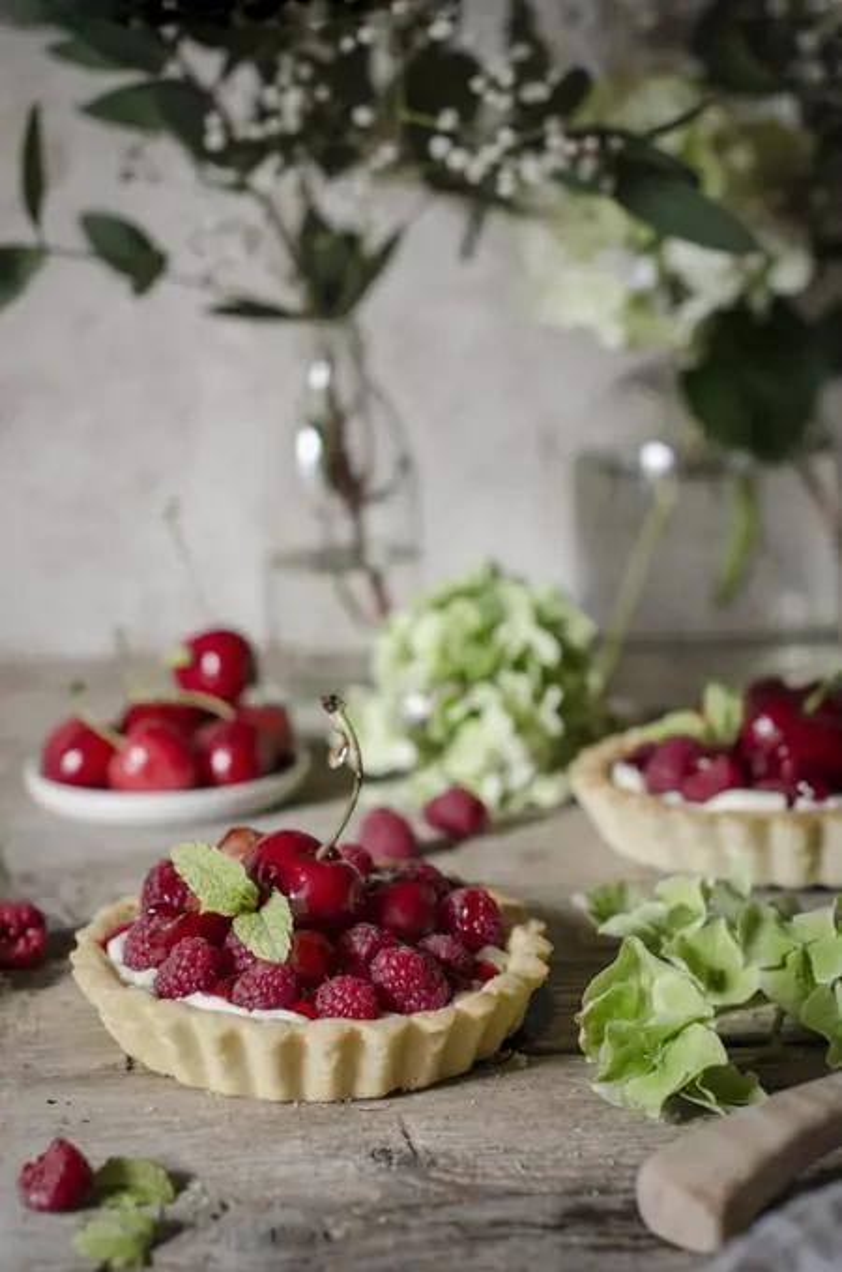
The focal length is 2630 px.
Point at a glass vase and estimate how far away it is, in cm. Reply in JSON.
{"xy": [343, 522], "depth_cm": 95.5}
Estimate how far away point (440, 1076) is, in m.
0.646
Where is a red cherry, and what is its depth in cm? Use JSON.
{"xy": [165, 715], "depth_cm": 85.9}
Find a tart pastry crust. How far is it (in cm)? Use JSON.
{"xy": [311, 1042], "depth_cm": 62.5}
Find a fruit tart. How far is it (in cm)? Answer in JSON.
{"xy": [307, 968], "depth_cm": 63.9}
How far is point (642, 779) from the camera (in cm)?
80.4
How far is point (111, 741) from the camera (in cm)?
84.6
